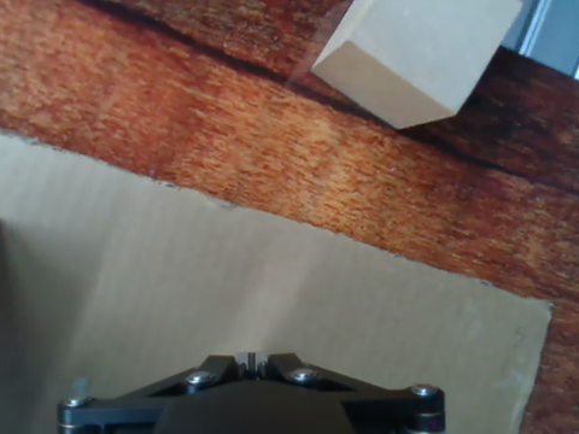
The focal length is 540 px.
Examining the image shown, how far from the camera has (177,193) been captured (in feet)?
0.881

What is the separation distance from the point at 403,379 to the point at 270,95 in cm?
16.8

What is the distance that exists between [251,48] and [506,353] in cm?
22.0

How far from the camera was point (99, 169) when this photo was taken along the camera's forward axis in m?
0.259

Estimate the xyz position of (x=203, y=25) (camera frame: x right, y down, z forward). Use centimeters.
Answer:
(-4.3, -9.6, 27.2)

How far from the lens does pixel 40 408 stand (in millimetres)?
255

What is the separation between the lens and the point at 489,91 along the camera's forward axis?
0.311 meters

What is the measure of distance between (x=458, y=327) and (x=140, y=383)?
17.3cm

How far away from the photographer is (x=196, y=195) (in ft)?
0.889

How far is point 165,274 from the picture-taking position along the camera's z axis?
10.55 inches

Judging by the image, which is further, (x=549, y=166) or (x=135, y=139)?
(x=549, y=166)

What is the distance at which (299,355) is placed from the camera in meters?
0.286

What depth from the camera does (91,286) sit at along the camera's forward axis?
0.259 metres

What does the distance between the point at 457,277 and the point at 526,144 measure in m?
0.087

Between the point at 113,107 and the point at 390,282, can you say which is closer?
the point at 113,107

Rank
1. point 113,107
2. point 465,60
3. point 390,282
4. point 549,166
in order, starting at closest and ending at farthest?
point 465,60
point 113,107
point 390,282
point 549,166

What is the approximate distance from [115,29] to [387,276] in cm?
18.9

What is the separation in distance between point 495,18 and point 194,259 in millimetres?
176

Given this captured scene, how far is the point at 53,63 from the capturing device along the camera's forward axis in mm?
256

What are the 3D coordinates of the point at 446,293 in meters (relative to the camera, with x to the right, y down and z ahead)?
(0.087, 0.042, 0.307)

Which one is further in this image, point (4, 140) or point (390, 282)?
point (390, 282)

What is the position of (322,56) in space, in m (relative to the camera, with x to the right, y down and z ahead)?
(0.016, -0.080, 0.272)

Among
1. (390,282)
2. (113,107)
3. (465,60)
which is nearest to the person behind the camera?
(465,60)
